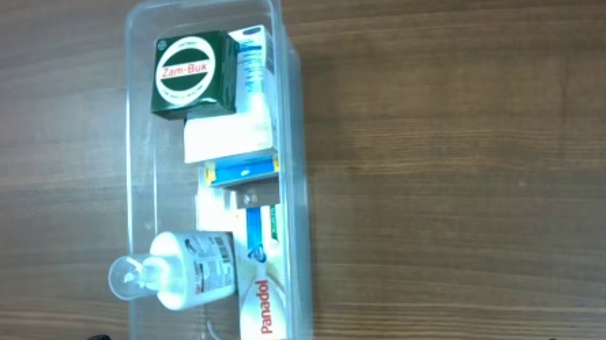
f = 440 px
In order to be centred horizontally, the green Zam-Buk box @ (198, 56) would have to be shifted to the right.
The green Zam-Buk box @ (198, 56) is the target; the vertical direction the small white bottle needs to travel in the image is up.
